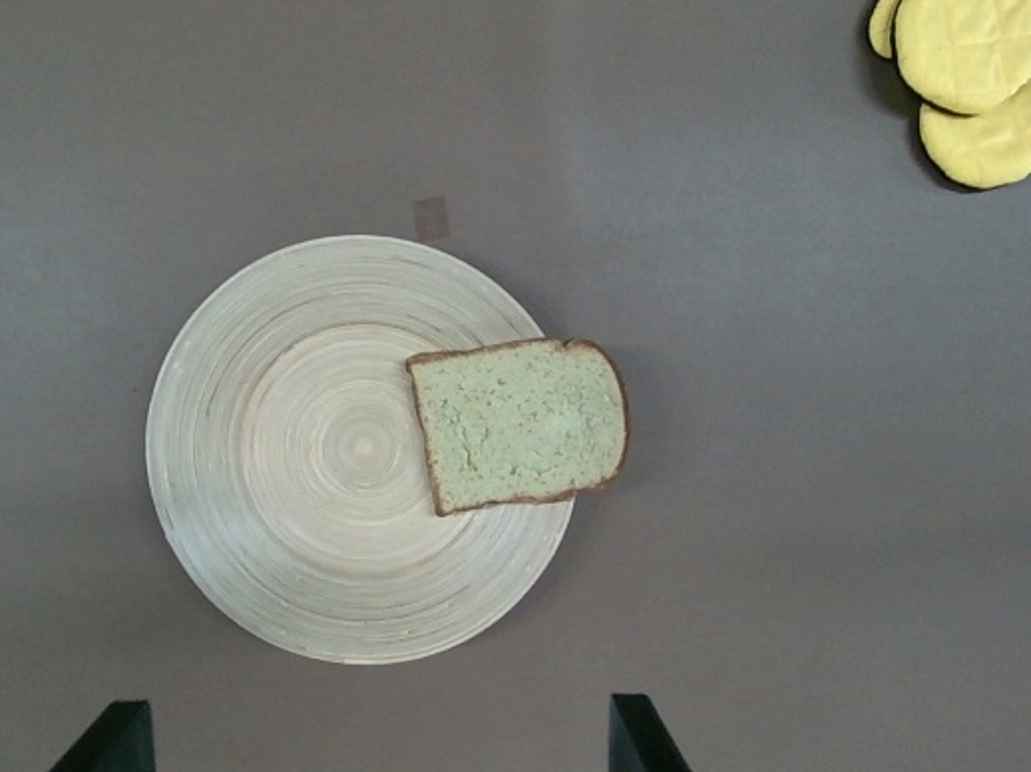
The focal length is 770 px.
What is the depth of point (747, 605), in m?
0.579
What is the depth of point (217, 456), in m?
0.556
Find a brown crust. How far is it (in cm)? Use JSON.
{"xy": [568, 343], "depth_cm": 50.2}
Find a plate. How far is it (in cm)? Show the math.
Position in the image: (283, 446)
Edges: (314, 242), (391, 661)
Apparent size = √((391 − 314)² + (661 − 242)²) = 426 px
Actual size ≈ 29.9 cm
Depth = focal length × actual size / apparent size = 770 × 29.9 / 426 = 54.0 cm
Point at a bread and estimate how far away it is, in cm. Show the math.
Position in the image: (522, 420)
Edges: (425, 435), (625, 410)
Apparent size = √((625 − 425)² + (435 − 410)²) = 202 px
Actual size ≈ 13.8 cm
Depth = focal length × actual size / apparent size = 770 × 13.8 / 202 = 52.6 cm
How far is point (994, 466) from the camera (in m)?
0.564
